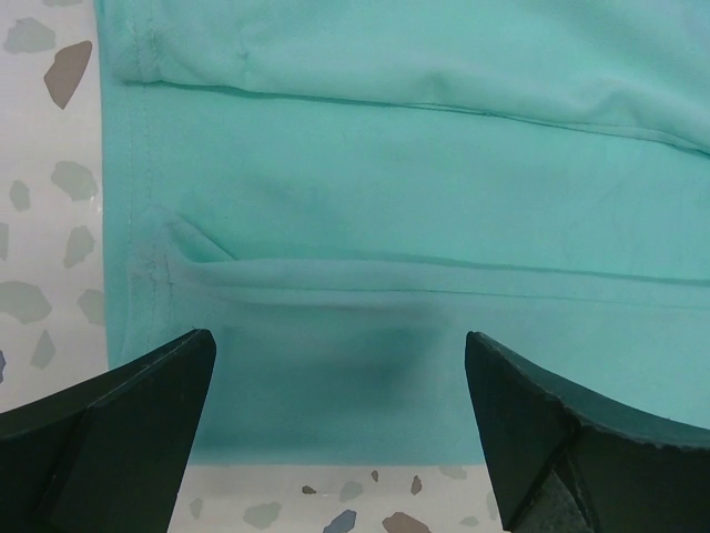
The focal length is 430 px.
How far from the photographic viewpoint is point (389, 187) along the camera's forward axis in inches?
7.35

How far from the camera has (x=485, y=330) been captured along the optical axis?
19.6cm

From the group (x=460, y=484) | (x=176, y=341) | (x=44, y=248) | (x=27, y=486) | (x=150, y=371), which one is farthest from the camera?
(x=460, y=484)

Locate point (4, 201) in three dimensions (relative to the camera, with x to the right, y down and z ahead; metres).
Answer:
(-0.136, -0.026, 0.162)

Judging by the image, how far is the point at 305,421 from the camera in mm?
184

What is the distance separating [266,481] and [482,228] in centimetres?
14.4

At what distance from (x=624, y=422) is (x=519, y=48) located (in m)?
0.180

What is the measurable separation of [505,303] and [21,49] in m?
0.220

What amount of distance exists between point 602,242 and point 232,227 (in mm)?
169

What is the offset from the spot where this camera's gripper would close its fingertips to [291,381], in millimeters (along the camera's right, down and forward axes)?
(-22, 23, 34)

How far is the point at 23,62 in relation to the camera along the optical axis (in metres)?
0.162

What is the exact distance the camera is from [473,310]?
194 mm

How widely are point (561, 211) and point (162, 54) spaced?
18.3 cm

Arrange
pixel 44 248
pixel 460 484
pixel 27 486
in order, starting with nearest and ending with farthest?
pixel 27 486
pixel 44 248
pixel 460 484

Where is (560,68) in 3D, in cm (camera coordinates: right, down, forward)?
(9.3, -9.5, 20.1)

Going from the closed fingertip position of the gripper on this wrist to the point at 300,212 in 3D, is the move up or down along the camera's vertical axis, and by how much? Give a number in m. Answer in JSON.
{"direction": "up", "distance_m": 0.048}

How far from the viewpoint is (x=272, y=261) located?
179mm

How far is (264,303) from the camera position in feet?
0.589

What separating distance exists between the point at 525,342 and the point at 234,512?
5.81 inches

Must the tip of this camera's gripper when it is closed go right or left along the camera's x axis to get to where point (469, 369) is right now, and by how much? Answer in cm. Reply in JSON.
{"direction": "right", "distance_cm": 4.4}

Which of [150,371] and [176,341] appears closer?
[150,371]

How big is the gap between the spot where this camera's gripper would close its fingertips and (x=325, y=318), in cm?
3.7

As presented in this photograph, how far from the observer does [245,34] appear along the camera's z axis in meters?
0.176

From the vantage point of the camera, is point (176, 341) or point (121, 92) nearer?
point (176, 341)

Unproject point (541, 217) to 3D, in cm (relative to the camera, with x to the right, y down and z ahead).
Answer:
(8.2, -2.4, 19.7)

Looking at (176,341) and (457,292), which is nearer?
(176,341)

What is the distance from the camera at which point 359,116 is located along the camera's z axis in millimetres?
185
